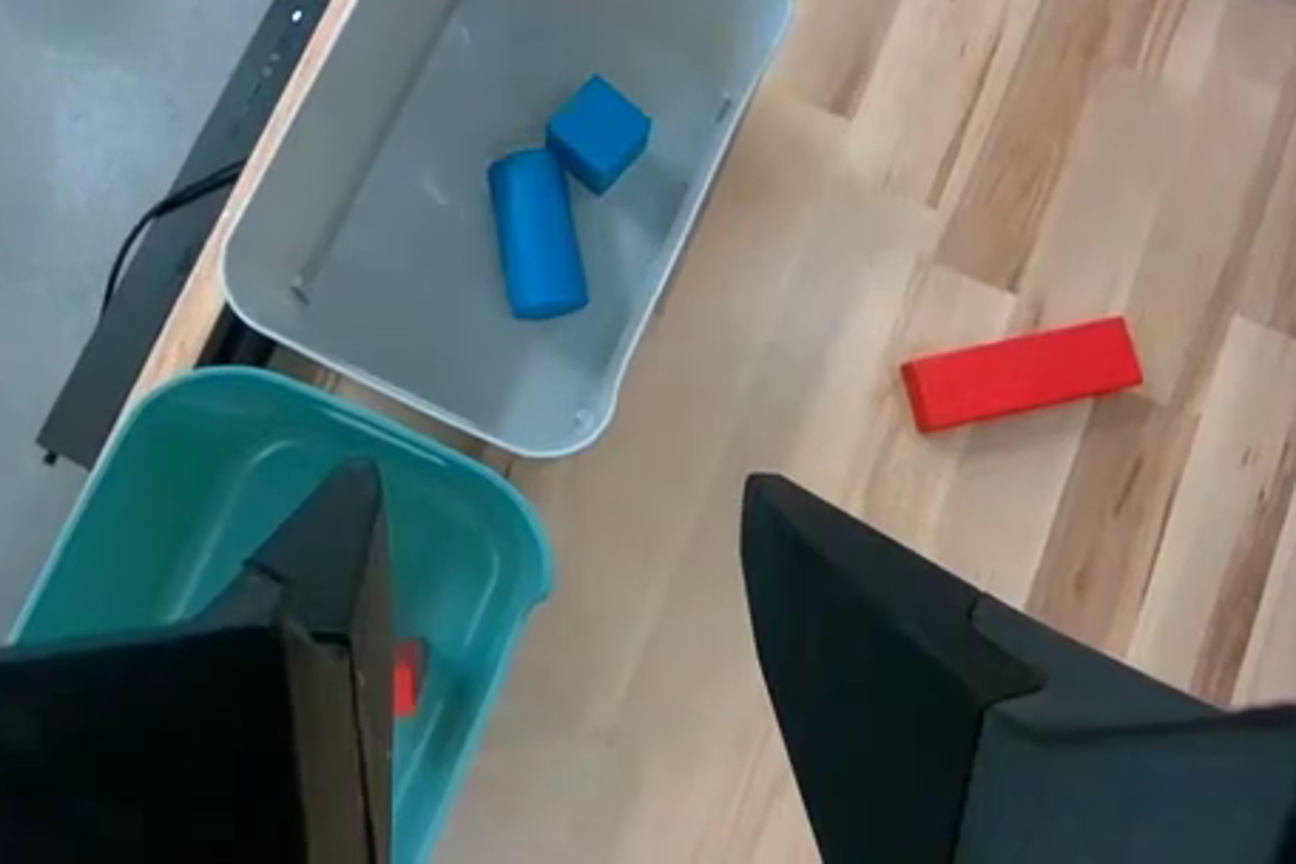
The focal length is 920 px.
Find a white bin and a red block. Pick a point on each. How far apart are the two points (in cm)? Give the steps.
White bin: at (510, 9), depth ≈ 39.2 cm
Red block: at (1047, 368), depth ≈ 36.3 cm
Difference across the image ≈ 26.3 cm
Depth difference = 39.2 - 36.3 = 2.9 cm
Total distance = sqrt(difference across the image^2 + depth difference^2) = sqrt(26.3^2 + 2.9^2) = 26.5 cm
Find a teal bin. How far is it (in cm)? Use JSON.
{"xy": [225, 447], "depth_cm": 34.8}
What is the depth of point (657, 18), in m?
0.380
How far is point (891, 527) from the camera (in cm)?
36.4
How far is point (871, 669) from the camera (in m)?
0.074
